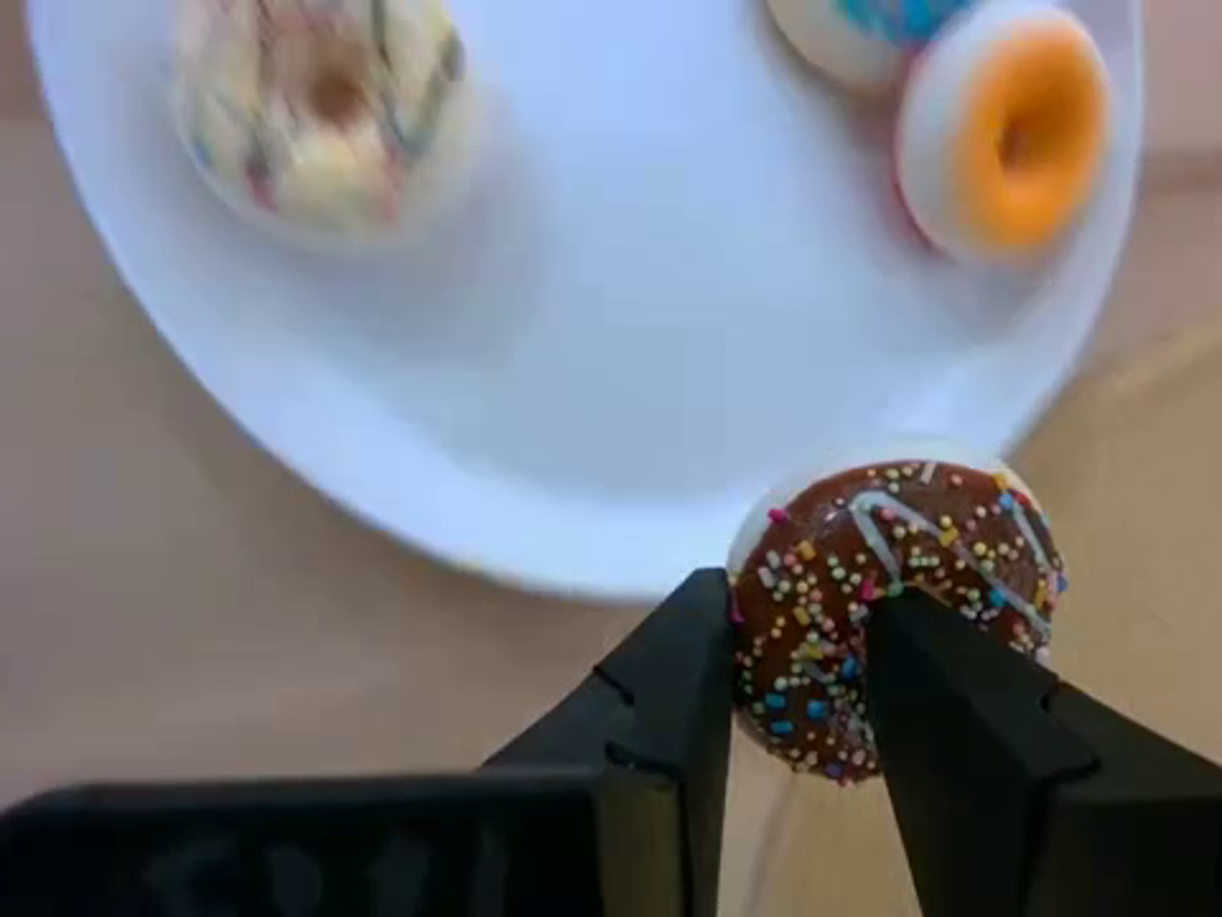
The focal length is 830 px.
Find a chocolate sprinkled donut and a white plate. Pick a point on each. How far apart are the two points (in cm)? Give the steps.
Chocolate sprinkled donut: at (933, 526), depth: about 9.5 cm
White plate: at (548, 380), depth: about 16.3 cm
Gap in the image plane: about 6.4 cm
Depth gap = 16.3 - 9.5 = 6.8 cm
Total distance = sqrt(gap in the image plane^2 + depth gap^2) = sqrt(6.4^2 + 6.8^2) = 9.3 cm
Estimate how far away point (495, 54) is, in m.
0.154
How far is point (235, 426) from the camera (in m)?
0.150
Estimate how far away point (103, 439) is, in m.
0.144
